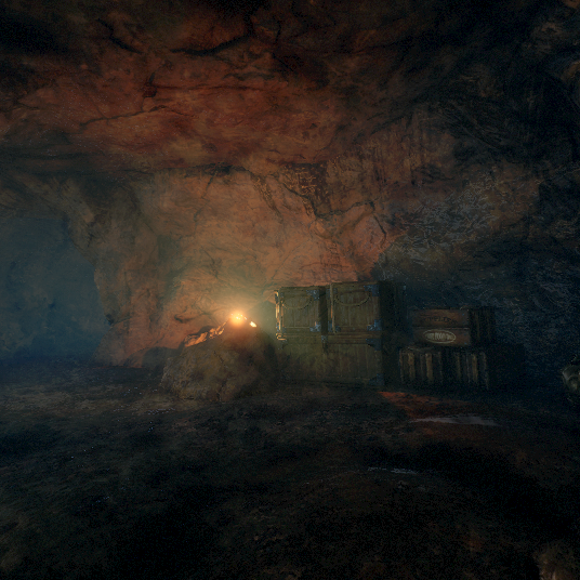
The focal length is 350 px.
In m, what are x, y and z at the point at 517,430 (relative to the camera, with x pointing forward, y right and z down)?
(3.43, 2.24, 1.38)

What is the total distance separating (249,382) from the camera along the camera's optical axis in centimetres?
583

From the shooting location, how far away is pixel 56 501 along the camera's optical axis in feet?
9.13

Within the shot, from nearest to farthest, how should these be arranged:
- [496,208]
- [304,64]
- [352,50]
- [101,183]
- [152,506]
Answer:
[152,506]
[352,50]
[304,64]
[496,208]
[101,183]

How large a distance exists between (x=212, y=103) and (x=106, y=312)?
701 cm

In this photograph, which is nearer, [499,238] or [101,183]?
[499,238]

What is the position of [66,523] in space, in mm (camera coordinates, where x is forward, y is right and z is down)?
(2437, -1584, 1652)

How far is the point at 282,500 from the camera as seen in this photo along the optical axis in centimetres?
261

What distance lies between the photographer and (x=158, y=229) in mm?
10290

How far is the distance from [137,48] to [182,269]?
646 centimetres

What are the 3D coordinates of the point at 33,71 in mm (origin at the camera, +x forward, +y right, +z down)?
(4587, -3432, -2909)

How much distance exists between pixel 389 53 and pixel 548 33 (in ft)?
6.67

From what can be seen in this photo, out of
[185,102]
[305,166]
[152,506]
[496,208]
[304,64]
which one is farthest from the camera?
[305,166]

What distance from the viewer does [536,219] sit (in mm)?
5917

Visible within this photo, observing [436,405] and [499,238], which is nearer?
[436,405]

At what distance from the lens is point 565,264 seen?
590cm

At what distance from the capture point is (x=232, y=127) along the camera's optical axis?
676cm

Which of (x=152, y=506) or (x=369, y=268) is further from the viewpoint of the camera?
(x=369, y=268)

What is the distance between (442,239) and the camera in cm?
726

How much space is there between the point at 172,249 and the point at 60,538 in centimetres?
928

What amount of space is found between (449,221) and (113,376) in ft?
28.3

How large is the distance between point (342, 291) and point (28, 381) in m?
8.53

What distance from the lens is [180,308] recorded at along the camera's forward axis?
989 centimetres
